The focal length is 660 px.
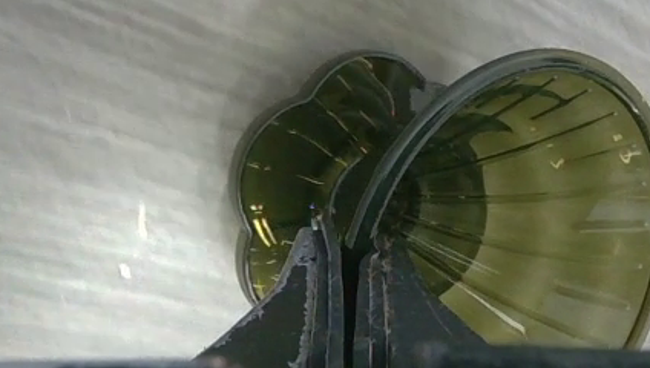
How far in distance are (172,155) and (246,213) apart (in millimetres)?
29

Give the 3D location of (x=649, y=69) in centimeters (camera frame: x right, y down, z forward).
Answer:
(13.0, -4.6, 25.6)

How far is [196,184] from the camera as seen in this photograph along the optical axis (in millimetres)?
214

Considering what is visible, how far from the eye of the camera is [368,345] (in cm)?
8.3

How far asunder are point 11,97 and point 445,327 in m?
0.150

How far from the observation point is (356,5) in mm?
209

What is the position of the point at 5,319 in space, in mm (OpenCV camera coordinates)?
(-97, 41, 210)

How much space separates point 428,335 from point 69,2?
147 mm

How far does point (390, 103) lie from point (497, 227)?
0.160ft

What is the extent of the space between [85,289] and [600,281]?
0.156 m

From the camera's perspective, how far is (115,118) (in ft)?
0.653

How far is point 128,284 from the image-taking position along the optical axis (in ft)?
0.717

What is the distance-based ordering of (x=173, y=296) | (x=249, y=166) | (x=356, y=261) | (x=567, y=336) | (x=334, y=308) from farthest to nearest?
(x=173, y=296)
(x=249, y=166)
(x=567, y=336)
(x=356, y=261)
(x=334, y=308)

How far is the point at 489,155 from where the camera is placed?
186mm

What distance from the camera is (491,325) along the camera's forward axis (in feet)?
0.617

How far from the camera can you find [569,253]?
0.185 metres

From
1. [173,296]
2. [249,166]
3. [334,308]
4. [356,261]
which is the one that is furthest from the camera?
[173,296]

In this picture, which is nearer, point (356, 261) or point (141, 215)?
point (356, 261)

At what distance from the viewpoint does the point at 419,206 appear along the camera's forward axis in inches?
7.76

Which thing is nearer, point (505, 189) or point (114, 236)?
point (505, 189)

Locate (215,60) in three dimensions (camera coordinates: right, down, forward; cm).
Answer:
(-3.3, -3.7, 20.2)

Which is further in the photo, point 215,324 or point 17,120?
point 215,324

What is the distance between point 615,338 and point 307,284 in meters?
0.113
